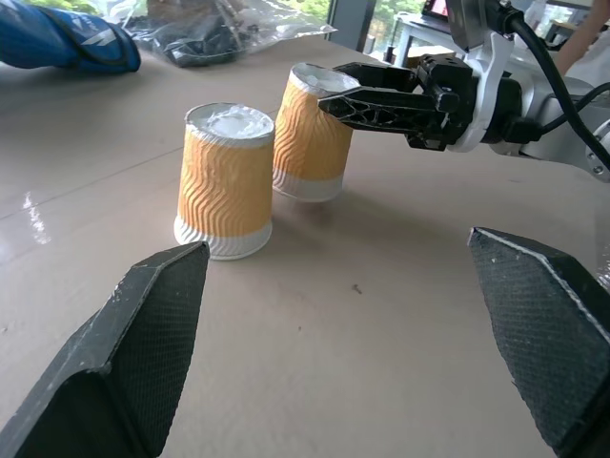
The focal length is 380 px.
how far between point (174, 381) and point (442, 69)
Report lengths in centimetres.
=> About 23.1cm apart.
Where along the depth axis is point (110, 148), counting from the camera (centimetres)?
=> About 32.3cm.
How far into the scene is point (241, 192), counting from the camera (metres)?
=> Roughly 0.227m from the viewpoint.
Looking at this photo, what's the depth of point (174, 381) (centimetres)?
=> Its depth is about 7.7cm.
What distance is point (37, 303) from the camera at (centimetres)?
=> Point (37, 303) sits about 19.3cm away.
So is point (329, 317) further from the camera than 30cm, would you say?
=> No
